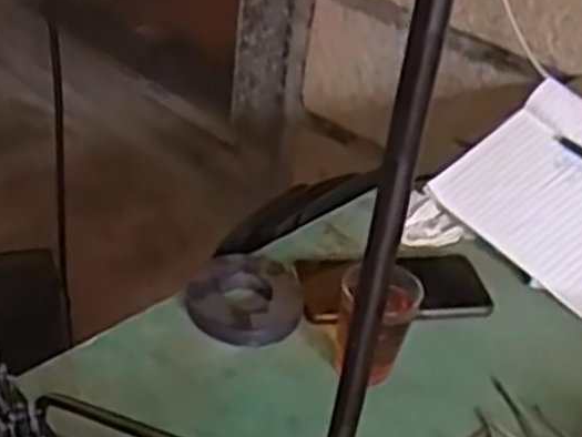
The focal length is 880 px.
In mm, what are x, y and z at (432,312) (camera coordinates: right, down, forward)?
(117, 79, 753)

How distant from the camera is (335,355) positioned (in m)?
0.692

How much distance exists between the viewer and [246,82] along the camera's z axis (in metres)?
1.652

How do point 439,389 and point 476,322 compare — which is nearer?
point 439,389

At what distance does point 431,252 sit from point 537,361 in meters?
0.148

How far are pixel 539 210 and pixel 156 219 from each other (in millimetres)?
1044

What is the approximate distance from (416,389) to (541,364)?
0.116 m

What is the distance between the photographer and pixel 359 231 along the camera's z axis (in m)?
0.846

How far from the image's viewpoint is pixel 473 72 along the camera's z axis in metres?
1.322

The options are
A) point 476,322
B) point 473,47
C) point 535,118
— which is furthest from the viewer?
point 473,47

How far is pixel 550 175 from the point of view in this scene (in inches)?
34.47

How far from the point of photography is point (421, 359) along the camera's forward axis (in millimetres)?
708

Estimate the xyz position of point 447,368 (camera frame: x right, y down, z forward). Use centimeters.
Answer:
(12.1, 11.9, 70.7)

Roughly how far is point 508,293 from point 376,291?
0.551 m

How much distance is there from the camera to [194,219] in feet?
5.783

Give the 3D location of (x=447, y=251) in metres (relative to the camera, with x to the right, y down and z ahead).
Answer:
(0.143, 0.032, 0.843)

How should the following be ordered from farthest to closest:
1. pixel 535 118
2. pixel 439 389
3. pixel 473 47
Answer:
pixel 473 47, pixel 535 118, pixel 439 389

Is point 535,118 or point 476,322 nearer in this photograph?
point 476,322

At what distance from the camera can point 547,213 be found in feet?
2.802

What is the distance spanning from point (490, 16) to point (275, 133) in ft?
1.603

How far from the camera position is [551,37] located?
1.214 metres

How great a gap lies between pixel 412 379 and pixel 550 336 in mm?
142
